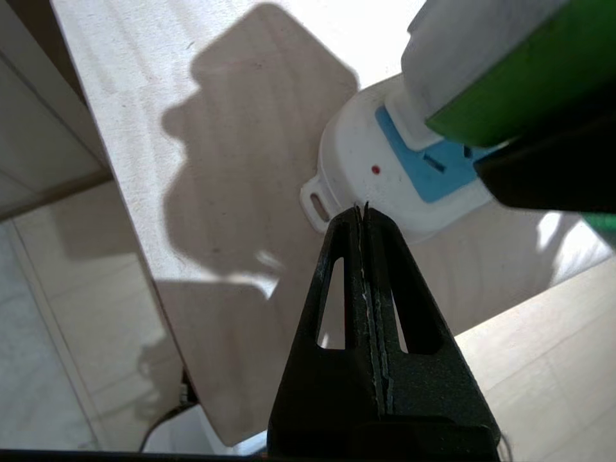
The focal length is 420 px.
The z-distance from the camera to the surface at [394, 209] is 13 cm.
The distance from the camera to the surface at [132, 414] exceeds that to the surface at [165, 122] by 60 cm.
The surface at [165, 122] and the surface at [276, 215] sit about 5 cm from each other.
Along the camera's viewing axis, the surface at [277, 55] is 17 cm out.
